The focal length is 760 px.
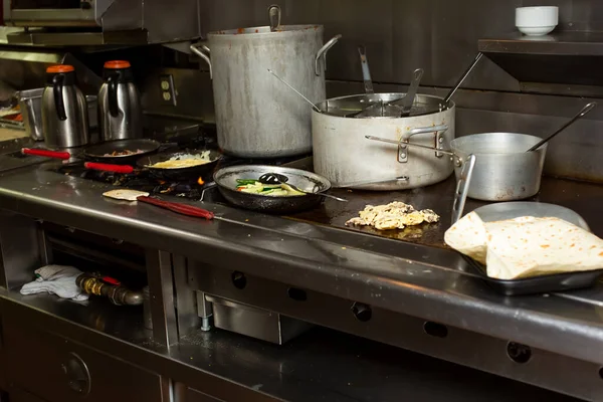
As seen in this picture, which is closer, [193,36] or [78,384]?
[78,384]

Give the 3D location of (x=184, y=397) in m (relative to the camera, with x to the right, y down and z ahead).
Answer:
(-0.29, 0.48, 1.85)

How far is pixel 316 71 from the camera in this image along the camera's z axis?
88.0 inches

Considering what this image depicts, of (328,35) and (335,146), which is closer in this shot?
(335,146)

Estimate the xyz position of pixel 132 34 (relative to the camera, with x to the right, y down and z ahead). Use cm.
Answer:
(-58, -57, 258)

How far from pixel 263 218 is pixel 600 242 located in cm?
77

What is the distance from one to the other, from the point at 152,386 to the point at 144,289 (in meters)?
0.24

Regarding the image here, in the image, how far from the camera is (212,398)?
1.76 metres

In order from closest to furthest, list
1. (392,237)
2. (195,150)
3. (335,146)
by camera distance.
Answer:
(392,237) < (335,146) < (195,150)

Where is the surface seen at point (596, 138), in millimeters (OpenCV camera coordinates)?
(777, -165, 1998)

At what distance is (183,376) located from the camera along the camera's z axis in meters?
1.81

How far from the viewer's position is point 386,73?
239 centimetres

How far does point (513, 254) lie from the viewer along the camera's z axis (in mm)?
1346

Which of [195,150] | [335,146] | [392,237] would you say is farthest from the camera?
[195,150]

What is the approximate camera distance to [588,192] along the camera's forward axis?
1929 mm

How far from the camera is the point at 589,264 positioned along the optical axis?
4.19 ft

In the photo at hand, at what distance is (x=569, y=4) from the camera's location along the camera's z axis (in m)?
1.95

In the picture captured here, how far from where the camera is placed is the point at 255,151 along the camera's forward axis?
7.33 feet

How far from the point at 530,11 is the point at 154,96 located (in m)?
1.72

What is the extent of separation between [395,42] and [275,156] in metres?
0.52

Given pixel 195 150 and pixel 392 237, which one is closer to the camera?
pixel 392 237

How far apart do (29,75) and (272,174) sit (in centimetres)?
166

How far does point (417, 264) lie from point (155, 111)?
192 cm
